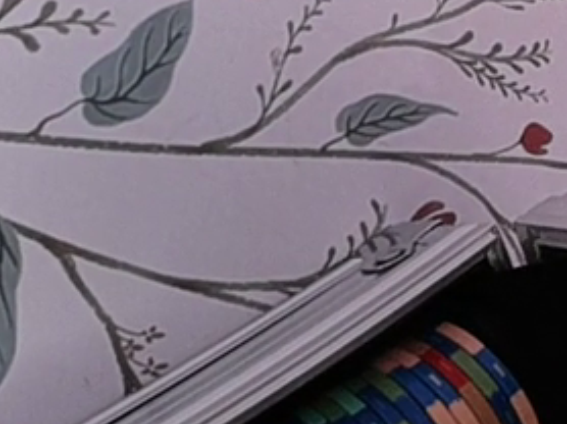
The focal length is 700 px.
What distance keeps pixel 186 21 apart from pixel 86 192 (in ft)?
0.130

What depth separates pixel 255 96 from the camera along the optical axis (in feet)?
0.462

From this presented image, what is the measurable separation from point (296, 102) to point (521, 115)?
0.209ft

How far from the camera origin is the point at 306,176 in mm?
146

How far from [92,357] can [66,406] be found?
0.036ft

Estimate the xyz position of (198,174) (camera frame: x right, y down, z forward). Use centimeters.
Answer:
(-1.7, -0.7, 13.6)

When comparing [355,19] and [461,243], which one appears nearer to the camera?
[461,243]

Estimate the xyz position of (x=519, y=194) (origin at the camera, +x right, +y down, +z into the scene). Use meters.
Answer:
(0.060, -0.004, 0.170)

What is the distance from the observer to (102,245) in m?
0.128

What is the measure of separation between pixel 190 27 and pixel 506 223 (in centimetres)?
7.2

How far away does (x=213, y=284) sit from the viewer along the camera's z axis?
0.450 ft

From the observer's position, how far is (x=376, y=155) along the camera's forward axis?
0.501 ft

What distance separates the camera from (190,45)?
13.5 centimetres

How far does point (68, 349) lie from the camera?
125mm

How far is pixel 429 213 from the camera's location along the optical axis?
159 millimetres

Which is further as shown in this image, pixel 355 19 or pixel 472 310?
pixel 355 19

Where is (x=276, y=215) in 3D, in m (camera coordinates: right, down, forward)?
(-0.001, 0.001, 0.143)

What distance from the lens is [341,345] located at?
0.112m
